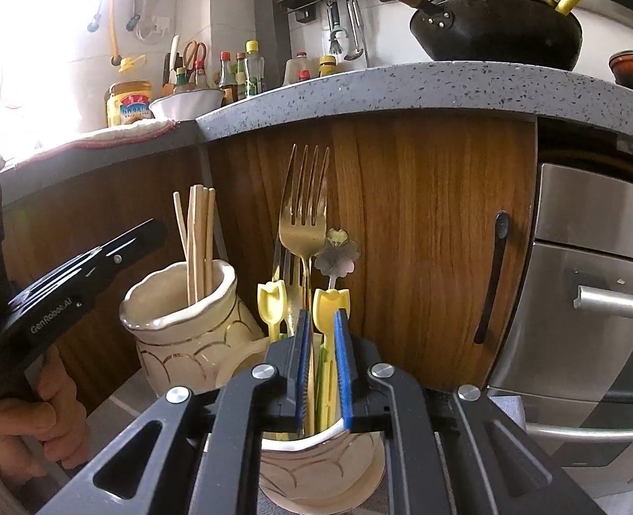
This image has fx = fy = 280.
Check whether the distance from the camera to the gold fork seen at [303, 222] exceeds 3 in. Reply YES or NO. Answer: YES
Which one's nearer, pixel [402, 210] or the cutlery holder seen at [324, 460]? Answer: The cutlery holder seen at [324, 460]
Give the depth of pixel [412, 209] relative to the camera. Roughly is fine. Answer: 11 in
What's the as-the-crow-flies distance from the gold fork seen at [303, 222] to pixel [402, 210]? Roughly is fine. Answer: 7 in
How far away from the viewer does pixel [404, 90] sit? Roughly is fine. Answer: 8 in
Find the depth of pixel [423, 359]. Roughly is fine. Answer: 14 in
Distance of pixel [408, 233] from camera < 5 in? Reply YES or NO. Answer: NO
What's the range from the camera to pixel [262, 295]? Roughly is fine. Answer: 7 in
